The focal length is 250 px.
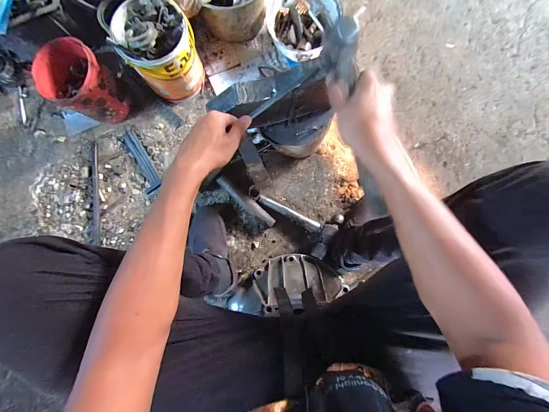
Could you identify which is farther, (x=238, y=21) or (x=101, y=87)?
(x=238, y=21)

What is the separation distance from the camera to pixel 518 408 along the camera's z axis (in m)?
0.188

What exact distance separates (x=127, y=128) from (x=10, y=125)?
338mm

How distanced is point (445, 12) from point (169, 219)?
1093mm

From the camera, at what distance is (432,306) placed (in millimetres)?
287

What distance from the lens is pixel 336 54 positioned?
31.6 centimetres

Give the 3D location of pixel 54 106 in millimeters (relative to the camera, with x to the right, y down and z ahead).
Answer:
(-650, -293, 739)

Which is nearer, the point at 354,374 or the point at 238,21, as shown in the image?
the point at 354,374

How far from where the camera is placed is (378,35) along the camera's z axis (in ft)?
2.682

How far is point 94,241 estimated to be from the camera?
2.393ft

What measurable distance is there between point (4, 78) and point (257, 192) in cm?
78.8

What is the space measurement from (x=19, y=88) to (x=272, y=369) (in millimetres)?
1026

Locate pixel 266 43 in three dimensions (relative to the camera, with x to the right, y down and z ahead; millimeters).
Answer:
(-24, -515, 796)

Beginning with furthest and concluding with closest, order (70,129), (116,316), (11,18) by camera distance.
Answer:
(70,129), (11,18), (116,316)

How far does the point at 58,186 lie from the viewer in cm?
74.6

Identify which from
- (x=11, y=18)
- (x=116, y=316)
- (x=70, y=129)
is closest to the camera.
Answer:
(x=116, y=316)

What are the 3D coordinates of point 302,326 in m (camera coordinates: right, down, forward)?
(0.044, 0.193, 0.401)

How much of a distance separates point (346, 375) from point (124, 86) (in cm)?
86.2

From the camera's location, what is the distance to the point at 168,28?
2.002ft

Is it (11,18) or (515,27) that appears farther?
(515,27)

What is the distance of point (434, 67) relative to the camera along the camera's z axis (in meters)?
0.807

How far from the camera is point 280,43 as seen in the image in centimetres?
72.2

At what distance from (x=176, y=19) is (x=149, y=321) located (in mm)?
675
